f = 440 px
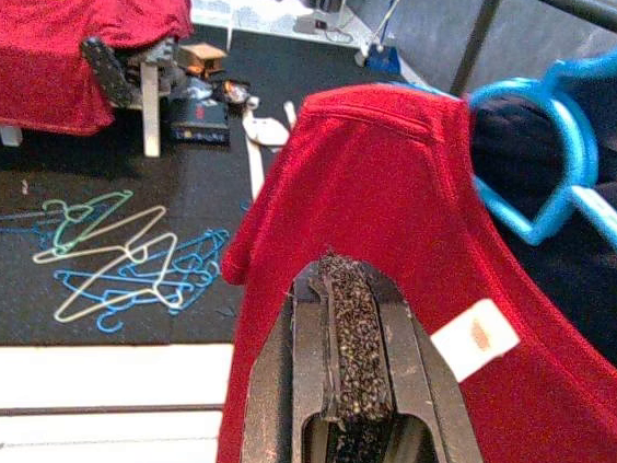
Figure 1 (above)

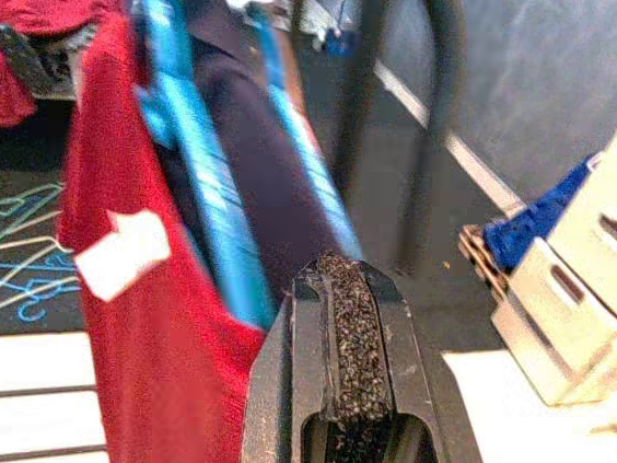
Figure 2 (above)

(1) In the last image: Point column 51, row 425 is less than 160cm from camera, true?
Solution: Yes
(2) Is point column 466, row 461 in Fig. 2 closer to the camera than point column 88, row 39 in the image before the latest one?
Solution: Yes
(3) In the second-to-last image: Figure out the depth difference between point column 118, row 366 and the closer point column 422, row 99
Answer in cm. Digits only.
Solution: 67.7
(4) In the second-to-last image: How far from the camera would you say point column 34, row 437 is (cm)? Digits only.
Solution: 79.6
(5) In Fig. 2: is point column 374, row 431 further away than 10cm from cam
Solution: No
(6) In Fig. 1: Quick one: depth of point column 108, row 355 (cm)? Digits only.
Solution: 92.7
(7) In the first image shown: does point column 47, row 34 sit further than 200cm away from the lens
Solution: No
